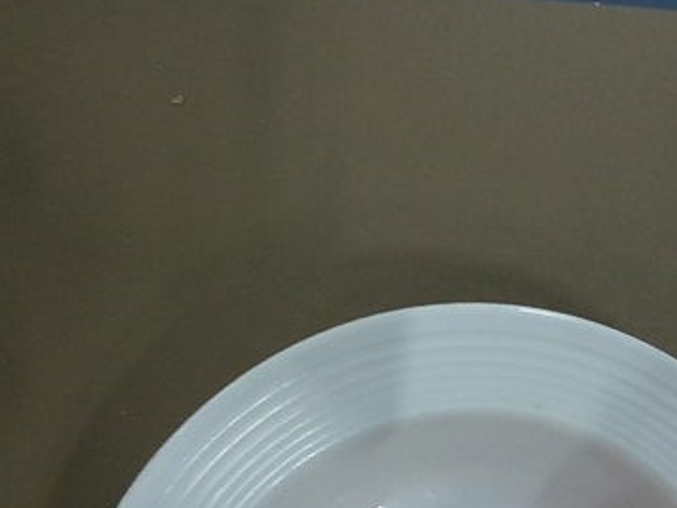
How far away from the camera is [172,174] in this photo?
0.899 ft

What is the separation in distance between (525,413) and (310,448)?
0.196 feet

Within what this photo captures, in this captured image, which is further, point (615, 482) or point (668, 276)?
point (668, 276)

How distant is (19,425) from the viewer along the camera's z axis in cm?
26.7

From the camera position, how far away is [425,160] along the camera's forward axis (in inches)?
10.88

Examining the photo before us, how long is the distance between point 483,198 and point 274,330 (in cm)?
7.7

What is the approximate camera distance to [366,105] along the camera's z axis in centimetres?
27.7

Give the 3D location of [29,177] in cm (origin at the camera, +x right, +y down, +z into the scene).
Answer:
(-9.4, -2.3, 27.3)

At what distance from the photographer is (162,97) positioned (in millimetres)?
275

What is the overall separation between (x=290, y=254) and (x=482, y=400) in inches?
2.96

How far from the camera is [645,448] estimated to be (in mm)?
241

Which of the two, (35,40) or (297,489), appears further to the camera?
(35,40)

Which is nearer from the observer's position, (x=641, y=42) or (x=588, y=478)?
(x=588, y=478)

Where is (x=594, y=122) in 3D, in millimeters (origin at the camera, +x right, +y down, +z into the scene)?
(82, -42, 279)

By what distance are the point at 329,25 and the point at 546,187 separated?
8.5 cm

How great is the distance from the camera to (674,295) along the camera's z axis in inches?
10.84

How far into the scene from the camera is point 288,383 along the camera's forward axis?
23.4 centimetres

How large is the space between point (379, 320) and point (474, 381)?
31mm

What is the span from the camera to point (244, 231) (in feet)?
0.90

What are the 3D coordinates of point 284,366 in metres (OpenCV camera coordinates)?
(-0.014, 0.030, 0.233)

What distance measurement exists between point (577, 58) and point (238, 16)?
0.11 meters
